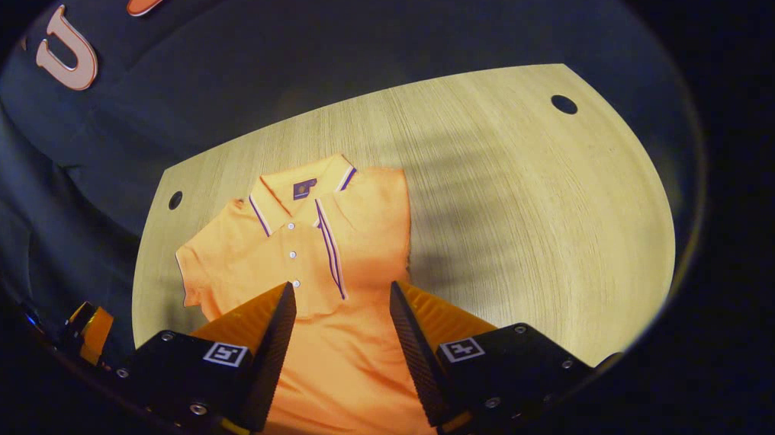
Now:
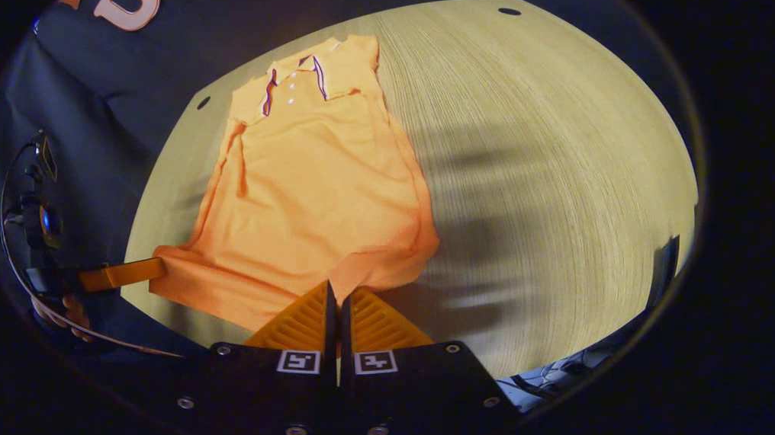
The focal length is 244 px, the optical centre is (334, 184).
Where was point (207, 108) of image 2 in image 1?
[180, 212]
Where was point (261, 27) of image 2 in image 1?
[237, 102]
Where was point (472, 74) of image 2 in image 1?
[527, 283]
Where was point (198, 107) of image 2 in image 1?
[170, 199]
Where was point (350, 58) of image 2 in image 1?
[375, 218]
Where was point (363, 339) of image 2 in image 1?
on the gripper
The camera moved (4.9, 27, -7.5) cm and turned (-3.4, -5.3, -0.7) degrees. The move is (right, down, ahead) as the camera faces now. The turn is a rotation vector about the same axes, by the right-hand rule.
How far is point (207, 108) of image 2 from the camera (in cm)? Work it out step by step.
In image 1: (180, 212)
Lens distortion: too large to triangulate
Estimated depth: about 56.4 cm
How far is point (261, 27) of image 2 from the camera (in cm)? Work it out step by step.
In image 1: (237, 102)
Lens distortion: too large to triangulate
Estimated depth: about 51.2 cm
